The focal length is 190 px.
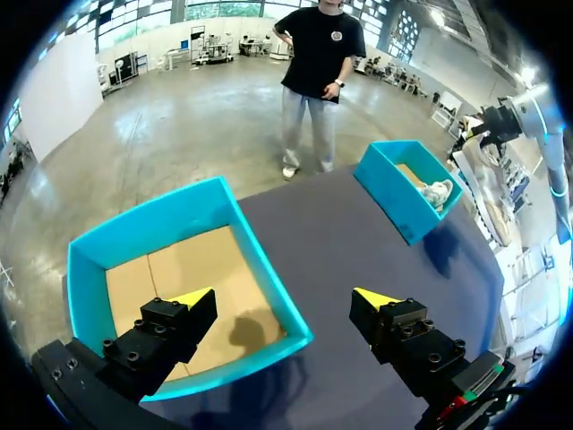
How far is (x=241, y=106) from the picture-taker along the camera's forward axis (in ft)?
8.03

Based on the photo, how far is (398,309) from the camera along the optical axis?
0.07 m

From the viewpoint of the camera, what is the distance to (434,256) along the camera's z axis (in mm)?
462

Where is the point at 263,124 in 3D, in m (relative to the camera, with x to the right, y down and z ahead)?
(-0.268, -1.195, 2.173)

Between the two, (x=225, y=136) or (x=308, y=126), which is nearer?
(x=225, y=136)

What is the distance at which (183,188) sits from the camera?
290 mm

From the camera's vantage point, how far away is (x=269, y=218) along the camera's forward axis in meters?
0.45

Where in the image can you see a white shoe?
(438, 192)

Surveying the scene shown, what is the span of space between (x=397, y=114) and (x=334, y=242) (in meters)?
5.20

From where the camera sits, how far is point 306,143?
6.687 feet

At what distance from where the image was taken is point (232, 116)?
7.338 ft

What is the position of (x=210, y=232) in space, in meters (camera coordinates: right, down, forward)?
(-0.166, 0.029, 0.401)

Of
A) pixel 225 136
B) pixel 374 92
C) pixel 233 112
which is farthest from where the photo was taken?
pixel 374 92

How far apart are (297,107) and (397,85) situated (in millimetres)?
7985

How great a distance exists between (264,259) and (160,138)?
2417 mm

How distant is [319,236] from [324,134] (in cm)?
101.1

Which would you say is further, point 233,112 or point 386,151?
point 233,112

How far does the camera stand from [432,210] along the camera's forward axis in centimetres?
36.9
